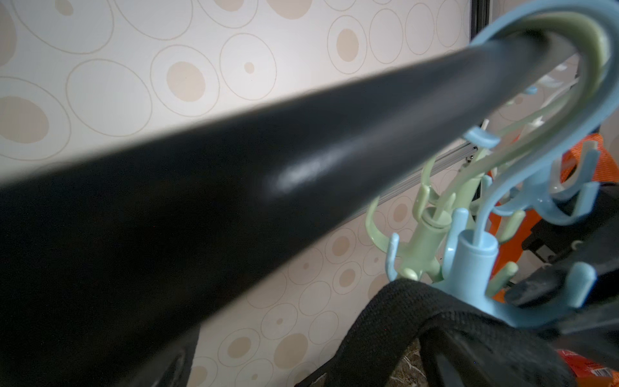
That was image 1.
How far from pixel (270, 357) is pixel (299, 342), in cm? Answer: approx. 8.4 centimeters
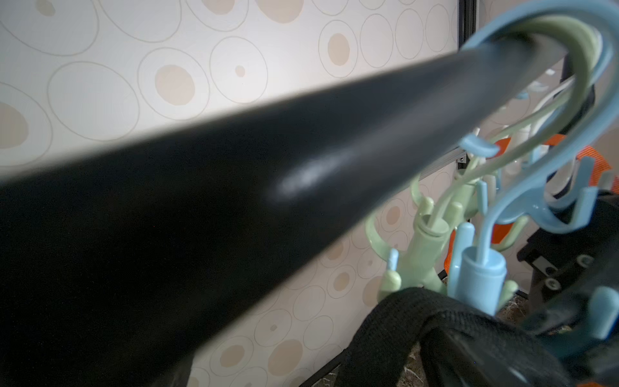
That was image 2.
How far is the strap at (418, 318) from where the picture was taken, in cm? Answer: approx. 8.8 centimeters
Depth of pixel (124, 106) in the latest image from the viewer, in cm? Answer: approx. 33.7 centimeters
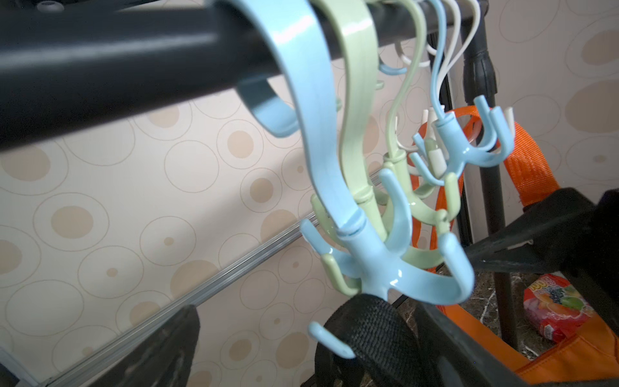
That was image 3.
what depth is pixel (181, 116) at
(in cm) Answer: approx. 43.1 centimeters
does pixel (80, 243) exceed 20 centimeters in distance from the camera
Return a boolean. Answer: true
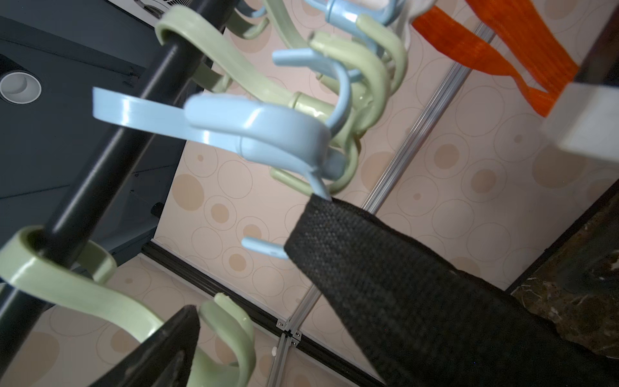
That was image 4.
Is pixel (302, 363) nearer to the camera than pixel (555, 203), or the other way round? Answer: pixel (555, 203)
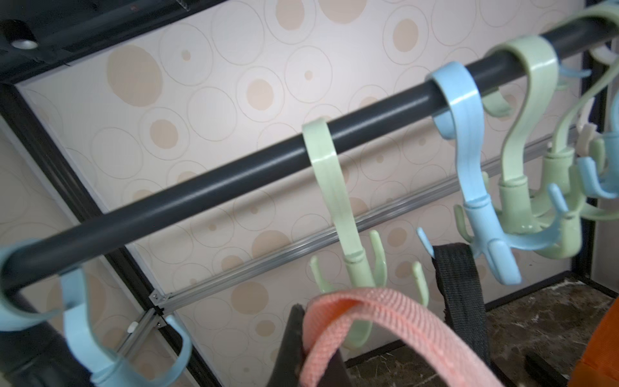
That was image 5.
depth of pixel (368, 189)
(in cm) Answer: approx. 55.8 centimeters
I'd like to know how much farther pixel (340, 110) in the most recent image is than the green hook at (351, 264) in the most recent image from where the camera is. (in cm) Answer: approx. 34.7 centimeters
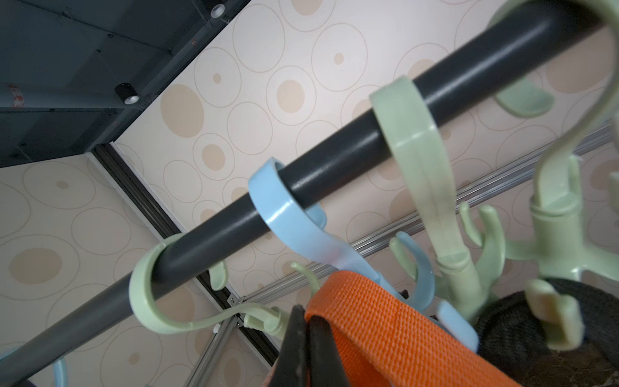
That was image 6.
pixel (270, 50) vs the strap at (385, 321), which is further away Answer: pixel (270, 50)
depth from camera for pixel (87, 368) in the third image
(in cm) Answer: approx. 41.8 centimeters
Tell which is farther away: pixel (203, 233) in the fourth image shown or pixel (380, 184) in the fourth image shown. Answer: pixel (203, 233) in the fourth image shown
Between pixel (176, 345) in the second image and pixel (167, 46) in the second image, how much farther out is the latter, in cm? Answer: approx. 27.9 centimeters
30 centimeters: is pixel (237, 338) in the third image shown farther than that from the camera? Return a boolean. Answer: true
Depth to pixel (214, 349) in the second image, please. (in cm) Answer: approx. 50.6 centimeters
